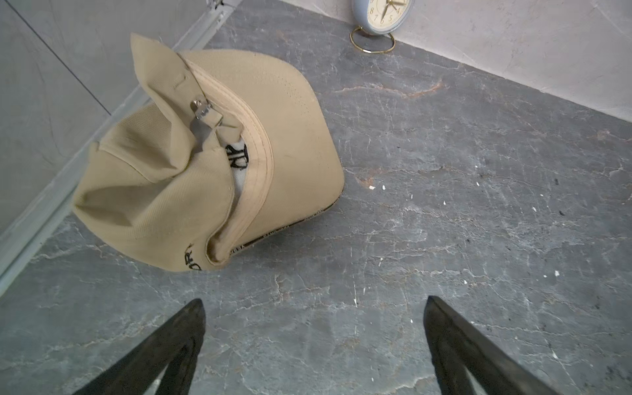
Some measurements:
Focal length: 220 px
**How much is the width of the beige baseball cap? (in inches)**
approx. 7.8 inches

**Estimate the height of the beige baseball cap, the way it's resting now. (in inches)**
approx. 3.1 inches

